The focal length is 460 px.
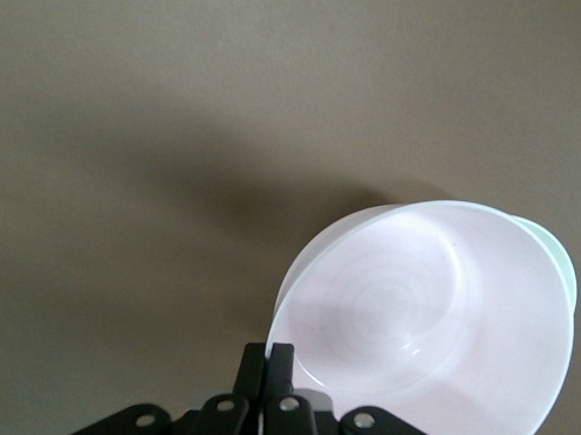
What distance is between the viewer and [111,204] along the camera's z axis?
275 millimetres

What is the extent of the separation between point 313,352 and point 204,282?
10.4cm

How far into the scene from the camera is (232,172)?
0.28 metres

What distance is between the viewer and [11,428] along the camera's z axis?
309 mm

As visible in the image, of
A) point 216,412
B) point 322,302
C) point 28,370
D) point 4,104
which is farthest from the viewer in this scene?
point 28,370

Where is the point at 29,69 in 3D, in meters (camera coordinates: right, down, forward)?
(-0.146, -0.083, 0.250)

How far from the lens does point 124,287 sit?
0.950 feet

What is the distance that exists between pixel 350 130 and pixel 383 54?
0.05 metres

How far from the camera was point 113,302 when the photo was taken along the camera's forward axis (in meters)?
0.29

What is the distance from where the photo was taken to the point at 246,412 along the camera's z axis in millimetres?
119

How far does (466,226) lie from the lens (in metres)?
0.19

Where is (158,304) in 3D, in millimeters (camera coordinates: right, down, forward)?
(-85, 56, 295)

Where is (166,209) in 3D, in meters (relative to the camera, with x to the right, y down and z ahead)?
(-0.076, -0.005, 0.278)

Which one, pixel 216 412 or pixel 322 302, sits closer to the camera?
pixel 216 412

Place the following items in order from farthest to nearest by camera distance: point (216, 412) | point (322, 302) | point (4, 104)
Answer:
point (4, 104)
point (322, 302)
point (216, 412)

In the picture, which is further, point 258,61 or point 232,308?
point 232,308

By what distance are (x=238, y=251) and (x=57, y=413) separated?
166 mm

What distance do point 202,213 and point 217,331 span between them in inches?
3.20

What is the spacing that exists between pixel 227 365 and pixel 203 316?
0.04m

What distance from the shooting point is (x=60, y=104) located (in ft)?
0.84

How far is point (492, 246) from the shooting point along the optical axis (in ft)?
0.61

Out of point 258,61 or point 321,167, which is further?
point 321,167

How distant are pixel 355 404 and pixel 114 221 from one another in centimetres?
17.4
